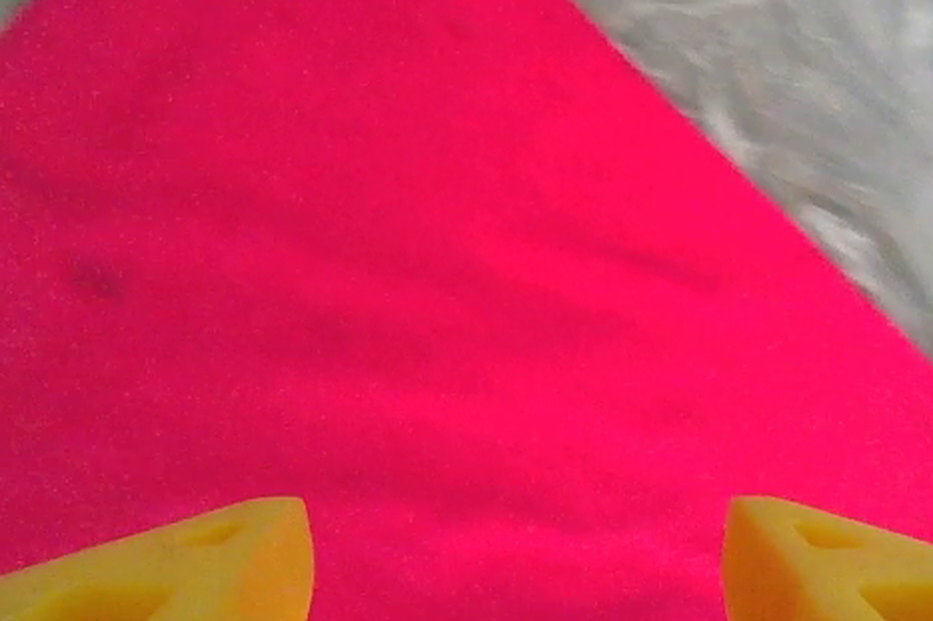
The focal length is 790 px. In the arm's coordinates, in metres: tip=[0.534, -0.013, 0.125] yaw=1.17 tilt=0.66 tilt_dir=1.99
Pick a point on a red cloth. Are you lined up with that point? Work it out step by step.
Red cloth: at (302, 204)
Going straight down, the gripper lands at: (305, 399)
Error right in the picture ~ -0.001 m
Error up in the picture ~ 0.048 m
Picture right, in the arm's axes = (cos(yaw), sin(yaw)) = (cos(1.17), sin(1.17)) = (0.390, 0.921)
Picture up, in the arm's axes = (-sin(yaw), cos(yaw)) = (-0.921, 0.390)
Move = error right * picture right + error up * picture up = -0.001 * (0.390, 0.921) + 0.048 * (-0.921, 0.390) = (-0.045, 0.018) m
Goal = tip + move = (0.534, -0.013) + (-0.045, 0.018) = (0.489, 0.005) m
Distance to move = sqrt((-0.045)**2 + 0.018**2) = 0.048 m
Lined up (within 0.02 m)? 0.048 >= 0.02, so no
